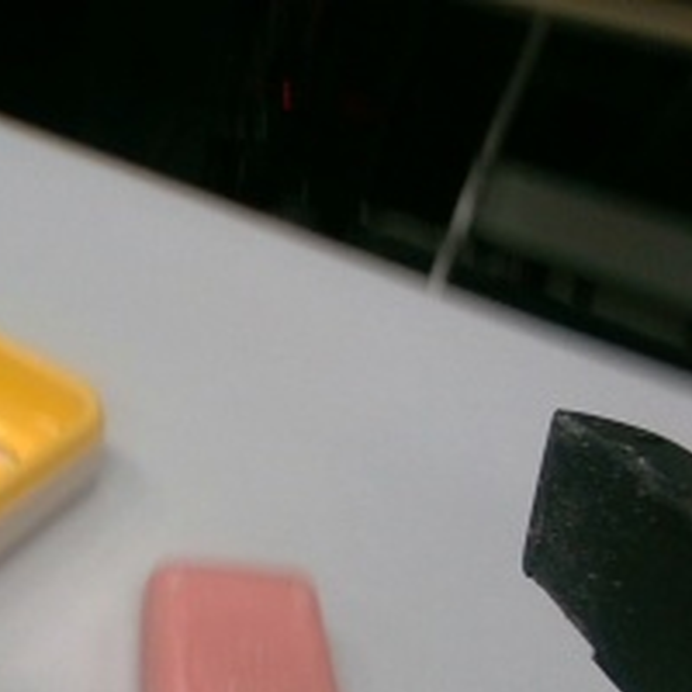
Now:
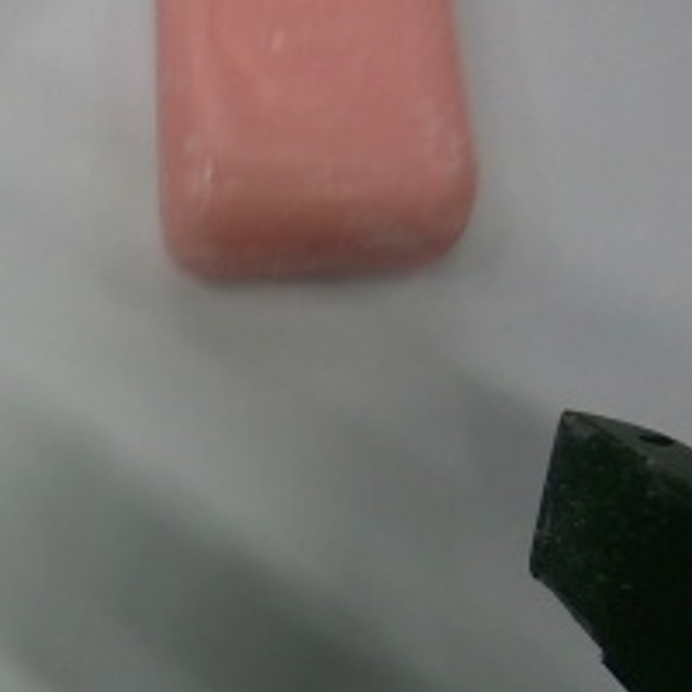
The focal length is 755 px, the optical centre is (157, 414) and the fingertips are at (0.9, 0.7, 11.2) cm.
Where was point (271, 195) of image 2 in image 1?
out of view
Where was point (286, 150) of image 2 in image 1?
out of view
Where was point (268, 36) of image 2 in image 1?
[225, 685]
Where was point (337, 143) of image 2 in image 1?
out of view
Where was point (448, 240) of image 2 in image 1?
out of view
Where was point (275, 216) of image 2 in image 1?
out of view
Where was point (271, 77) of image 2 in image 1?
out of view
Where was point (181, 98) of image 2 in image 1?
out of view
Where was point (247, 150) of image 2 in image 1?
out of view
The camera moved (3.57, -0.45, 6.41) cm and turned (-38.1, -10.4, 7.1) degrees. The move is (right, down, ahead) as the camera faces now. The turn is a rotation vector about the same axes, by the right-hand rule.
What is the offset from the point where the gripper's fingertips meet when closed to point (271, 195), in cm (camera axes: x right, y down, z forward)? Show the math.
Same point in image 1: out of view, so can't triangulate
Estimated depth ≈ 11.9 cm
Right of the camera = (x - centre x) · depth / focal length = (271 - 157) · 11.9 / 755 = 1.8 cm
Down from the camera = (y - centre y) · depth / focal length = (195 - 414) · 11.9 / 755 = -3.5 cm
Offset = (right, down, depth) - fingertips = (1.8, -3.5, 11.9) - (0.9, 0.7, 11.2) = (0.9, -4.2, 0.7) cm
Would the fingertips close on that exact spot? no
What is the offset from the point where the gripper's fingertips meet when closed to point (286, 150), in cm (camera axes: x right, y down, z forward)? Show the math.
Same point in image 1: out of view, so can't triangulate
Estimated depth ≈ 11.9 cm
Right of the camera = (x - centre x) · depth / focal length = (286 - 157) · 11.9 / 755 = 2.0 cm
Down from the camera = (y - centre y) · depth / focal length = (150 - 414) · 11.9 / 755 = -4.2 cm
Offset = (right, down, depth) - fingertips = (2.0, -4.2, 11.9) - (0.9, 0.7, 11.2) = (1.1, -4.9, 0.7) cm
Would the fingertips close on that exact spot? no
